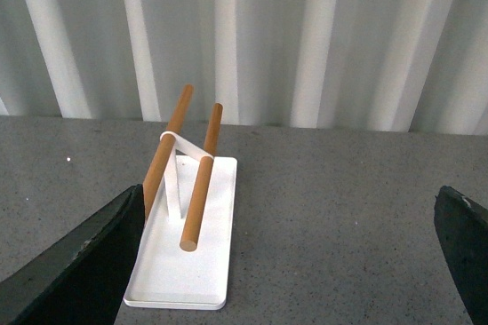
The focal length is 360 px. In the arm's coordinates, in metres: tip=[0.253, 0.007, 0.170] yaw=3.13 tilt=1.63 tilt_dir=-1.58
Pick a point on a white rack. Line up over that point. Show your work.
White rack: at (172, 190)
Going straight down, the gripper lands: below the image
Error right in the image ≈ -0.103 m
Error up in the image ≈ 0.275 m
Image right, in the arm's axes = (cos(yaw), sin(yaw)) = (cos(3.13), sin(3.13)) = (-1.000, 0.012)
Image up, in the arm's axes = (-sin(yaw), cos(yaw)) = (-0.012, -1.000)
Move = error right × image right + error up × image up = -0.103 × (-1.000, 0.012) + 0.275 × (-0.012, -1.000) = (0.100, -0.276) m
New position = tip + move = (0.253, 0.007) + (0.100, -0.276) = (0.353, -0.269) m
Length of the move = √(0.100² + (-0.276)²) = 0.294 m
Lined up before the move (within 0.02 m)? 0.294 ≥ 0.02, so no
